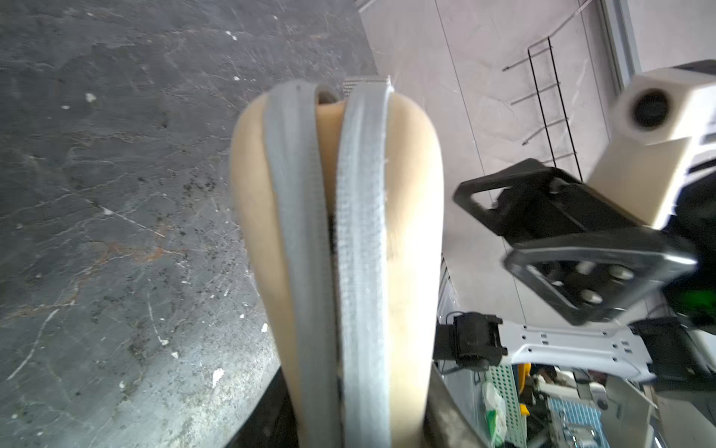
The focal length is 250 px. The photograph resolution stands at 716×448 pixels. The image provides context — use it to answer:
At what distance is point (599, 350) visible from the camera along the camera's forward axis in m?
0.381

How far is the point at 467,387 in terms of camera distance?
691 mm

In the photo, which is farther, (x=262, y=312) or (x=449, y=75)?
(x=449, y=75)

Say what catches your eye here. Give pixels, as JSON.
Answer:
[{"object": "cream sleeve", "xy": [410, 233]}]

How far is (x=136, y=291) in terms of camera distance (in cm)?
17.5

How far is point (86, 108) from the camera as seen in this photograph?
175mm

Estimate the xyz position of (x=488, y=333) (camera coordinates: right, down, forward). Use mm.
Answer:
(231, 197, 441)

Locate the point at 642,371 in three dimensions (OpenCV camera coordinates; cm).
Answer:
(40.8, 21.0, 35.7)

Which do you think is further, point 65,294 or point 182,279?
point 182,279

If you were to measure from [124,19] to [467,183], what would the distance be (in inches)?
12.15

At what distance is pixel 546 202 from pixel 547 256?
0.221ft

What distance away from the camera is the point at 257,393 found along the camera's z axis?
0.750 ft

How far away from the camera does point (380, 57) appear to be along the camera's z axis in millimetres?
725

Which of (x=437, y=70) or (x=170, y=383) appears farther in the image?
(x=437, y=70)

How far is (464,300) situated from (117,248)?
843 mm

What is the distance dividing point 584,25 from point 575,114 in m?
0.166

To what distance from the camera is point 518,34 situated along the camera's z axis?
22.60 inches

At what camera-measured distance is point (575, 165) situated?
1.927ft
